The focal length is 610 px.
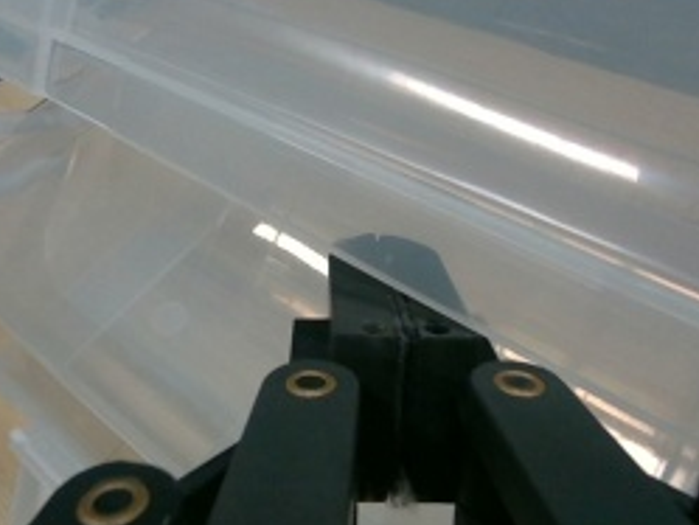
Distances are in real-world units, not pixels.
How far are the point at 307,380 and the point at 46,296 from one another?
0.336 m

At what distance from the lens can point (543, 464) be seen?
0.062 meters

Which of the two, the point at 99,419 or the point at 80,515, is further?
the point at 99,419

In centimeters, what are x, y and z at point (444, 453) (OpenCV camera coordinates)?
(1.3, 2.6, 8.4)

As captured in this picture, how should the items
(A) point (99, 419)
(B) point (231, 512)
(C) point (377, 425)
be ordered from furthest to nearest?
(A) point (99, 419)
(C) point (377, 425)
(B) point (231, 512)

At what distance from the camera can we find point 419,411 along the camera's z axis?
8.3 centimetres

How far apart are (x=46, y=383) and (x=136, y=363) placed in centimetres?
4.8

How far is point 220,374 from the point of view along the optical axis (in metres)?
0.325

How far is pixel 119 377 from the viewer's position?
326 mm

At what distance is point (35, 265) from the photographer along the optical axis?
379mm

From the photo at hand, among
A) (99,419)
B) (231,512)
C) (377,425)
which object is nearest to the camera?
(231,512)

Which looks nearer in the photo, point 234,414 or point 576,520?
point 576,520

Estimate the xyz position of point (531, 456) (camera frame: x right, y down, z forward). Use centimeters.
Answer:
(1.9, 2.0, 6.3)

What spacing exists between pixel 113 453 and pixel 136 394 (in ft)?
0.105

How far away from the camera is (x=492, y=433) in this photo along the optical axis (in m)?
0.070

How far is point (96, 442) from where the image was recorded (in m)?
0.304

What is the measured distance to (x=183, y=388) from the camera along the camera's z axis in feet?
1.054

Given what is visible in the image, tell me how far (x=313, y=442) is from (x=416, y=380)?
0.074ft

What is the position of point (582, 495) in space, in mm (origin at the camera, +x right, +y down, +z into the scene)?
(22, 22, 58)

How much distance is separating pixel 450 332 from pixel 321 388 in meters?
0.021

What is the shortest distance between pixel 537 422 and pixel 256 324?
0.281 m

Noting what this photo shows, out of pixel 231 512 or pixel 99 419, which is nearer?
pixel 231 512

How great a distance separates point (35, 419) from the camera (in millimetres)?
310
